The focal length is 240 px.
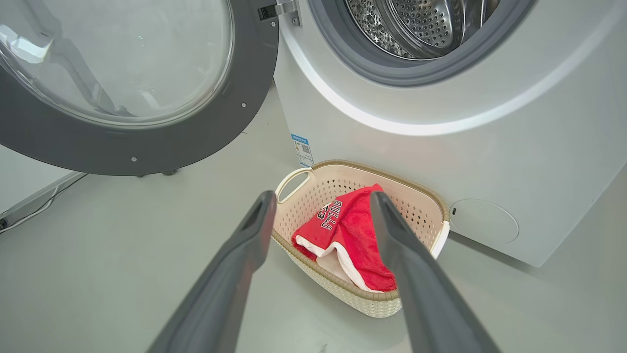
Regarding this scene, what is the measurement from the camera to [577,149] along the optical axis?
248mm

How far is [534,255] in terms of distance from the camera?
36.6 cm

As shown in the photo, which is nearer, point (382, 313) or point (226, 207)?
point (382, 313)

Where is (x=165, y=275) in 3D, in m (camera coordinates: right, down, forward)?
(-0.328, 0.231, 0.541)

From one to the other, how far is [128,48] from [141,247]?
517 millimetres

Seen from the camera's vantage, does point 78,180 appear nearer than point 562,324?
No

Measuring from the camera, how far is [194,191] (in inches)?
29.90

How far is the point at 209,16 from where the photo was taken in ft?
1.126

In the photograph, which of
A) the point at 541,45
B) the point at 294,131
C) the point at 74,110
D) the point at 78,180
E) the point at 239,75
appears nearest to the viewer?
the point at 541,45

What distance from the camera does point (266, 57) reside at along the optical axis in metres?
0.416

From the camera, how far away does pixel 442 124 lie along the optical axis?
0.354 metres

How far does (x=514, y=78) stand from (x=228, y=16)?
38.6cm

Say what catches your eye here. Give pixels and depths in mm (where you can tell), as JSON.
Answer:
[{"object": "cable", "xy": [38, 212]}, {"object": "cream basket", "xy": [421, 206], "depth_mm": 417}, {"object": "washing machine door", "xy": [161, 142], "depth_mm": 376}, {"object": "steel drum", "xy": [416, 24], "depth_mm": 632}]

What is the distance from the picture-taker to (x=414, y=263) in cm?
6.9

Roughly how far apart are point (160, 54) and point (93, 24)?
3.02 inches

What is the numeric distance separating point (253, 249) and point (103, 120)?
0.372m

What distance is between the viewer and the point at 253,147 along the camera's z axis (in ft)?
2.890

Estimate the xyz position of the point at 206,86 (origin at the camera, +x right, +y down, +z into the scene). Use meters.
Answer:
(-0.162, -0.139, 0.379)
